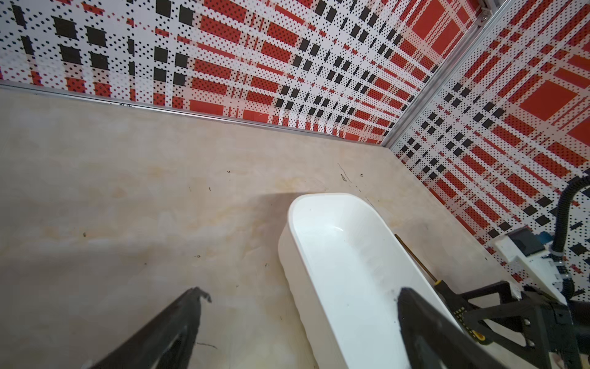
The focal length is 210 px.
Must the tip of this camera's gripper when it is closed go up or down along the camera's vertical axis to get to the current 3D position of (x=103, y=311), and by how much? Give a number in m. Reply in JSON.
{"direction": "down", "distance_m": 0.054}

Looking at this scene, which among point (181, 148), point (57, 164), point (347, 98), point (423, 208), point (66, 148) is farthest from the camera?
point (347, 98)

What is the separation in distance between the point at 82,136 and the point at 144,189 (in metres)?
0.125

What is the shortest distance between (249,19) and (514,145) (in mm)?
753

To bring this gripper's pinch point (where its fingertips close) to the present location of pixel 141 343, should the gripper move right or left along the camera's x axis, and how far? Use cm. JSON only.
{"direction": "left", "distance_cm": 4.7}

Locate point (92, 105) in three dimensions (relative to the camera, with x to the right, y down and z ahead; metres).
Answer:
(-0.349, -0.124, 0.350)

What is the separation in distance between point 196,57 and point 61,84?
0.208 meters

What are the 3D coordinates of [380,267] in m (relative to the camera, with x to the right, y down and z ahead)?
(0.125, 0.118, 0.308)

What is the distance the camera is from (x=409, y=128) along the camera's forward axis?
802 mm

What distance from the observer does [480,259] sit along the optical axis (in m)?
0.507

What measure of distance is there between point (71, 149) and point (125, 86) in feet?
0.499

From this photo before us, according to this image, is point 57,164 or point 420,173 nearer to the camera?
point 57,164

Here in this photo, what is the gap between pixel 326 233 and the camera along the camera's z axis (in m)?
0.334

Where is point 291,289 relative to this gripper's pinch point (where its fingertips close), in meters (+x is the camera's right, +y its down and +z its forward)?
(-0.006, 0.072, 0.160)

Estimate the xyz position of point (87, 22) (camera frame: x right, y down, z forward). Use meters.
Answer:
(-0.303, -0.216, 0.296)

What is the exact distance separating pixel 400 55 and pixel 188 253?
2.285 feet

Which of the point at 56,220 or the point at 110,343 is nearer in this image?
the point at 110,343

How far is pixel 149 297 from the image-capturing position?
20.0 cm

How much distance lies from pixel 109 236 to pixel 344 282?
288mm

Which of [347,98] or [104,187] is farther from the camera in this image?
[347,98]

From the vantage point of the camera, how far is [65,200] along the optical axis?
226 millimetres

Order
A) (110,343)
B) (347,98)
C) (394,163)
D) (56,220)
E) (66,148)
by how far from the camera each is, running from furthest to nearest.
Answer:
1. (394,163)
2. (347,98)
3. (66,148)
4. (56,220)
5. (110,343)

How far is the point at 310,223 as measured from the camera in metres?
0.322

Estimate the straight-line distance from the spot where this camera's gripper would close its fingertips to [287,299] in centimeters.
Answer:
18.1

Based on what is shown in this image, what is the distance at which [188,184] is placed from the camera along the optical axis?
0.311 metres

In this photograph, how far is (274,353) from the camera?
0.210 m

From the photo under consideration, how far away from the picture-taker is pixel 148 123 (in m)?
0.374
